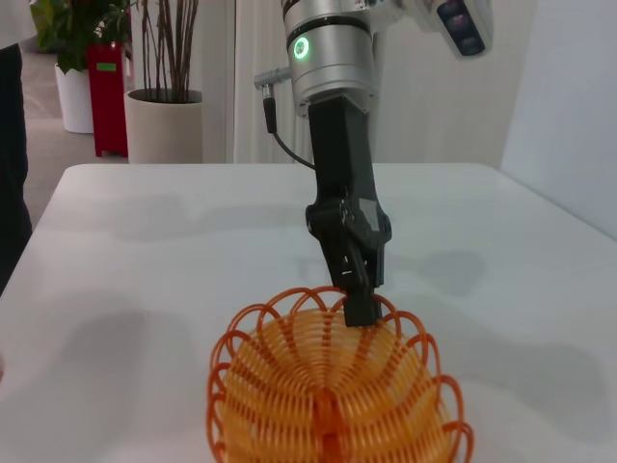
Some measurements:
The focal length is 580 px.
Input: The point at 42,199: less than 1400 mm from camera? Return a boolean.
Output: false
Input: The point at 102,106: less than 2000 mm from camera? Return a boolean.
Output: false
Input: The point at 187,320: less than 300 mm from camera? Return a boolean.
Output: false
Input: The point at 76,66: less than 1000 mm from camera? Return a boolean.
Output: false
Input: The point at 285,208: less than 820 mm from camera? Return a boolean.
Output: true
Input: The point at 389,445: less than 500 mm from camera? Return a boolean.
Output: true
